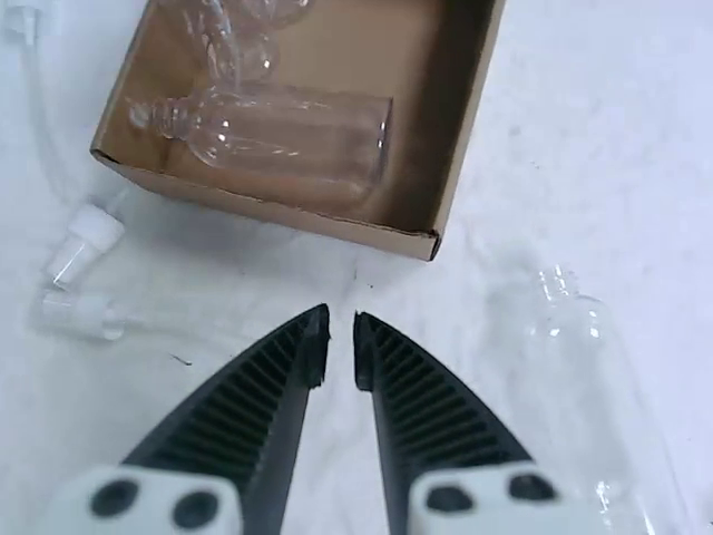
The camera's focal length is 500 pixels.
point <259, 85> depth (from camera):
27 centimetres.
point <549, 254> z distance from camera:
25 centimetres.
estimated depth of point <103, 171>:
27 centimetres.
